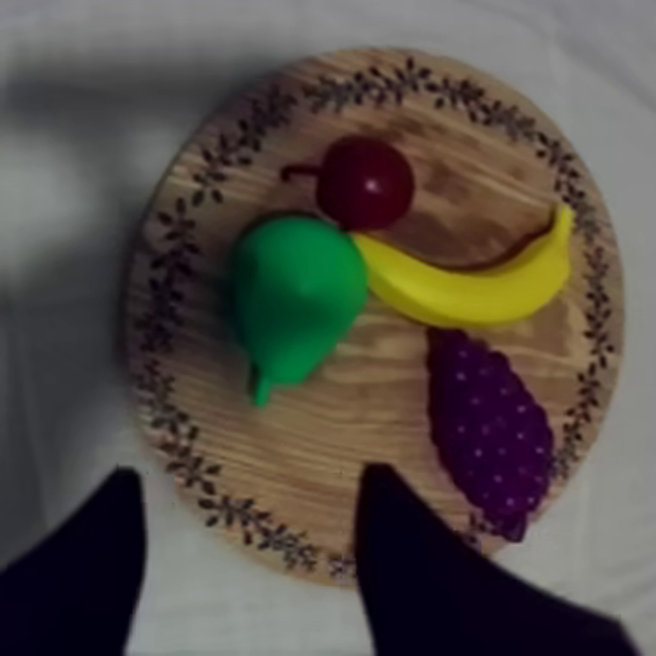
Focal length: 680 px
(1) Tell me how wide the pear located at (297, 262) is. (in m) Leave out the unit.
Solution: 0.063
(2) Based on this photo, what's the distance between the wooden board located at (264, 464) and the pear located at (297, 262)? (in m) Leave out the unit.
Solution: 0.111
